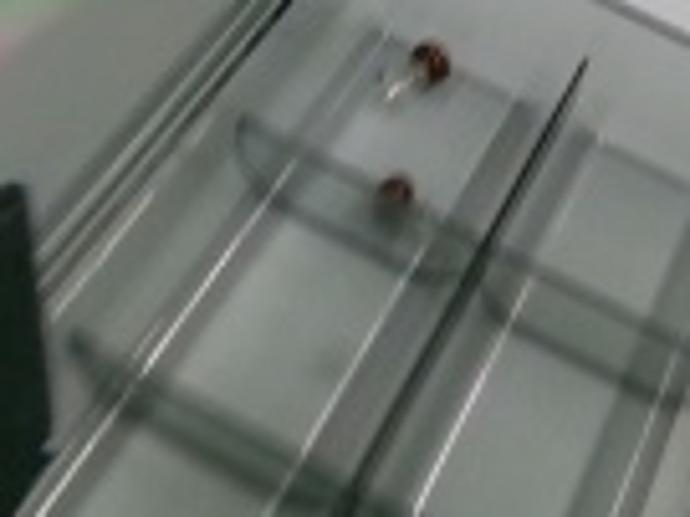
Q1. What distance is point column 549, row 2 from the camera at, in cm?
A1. ~25.4 cm.

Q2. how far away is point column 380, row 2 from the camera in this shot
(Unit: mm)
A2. ~282 mm.

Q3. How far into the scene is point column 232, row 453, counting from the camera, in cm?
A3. ~23.2 cm.

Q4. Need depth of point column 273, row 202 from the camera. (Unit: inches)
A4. ~10.3 in.

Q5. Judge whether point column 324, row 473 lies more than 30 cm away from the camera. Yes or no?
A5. No.

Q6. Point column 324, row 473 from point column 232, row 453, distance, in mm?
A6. ~19 mm.

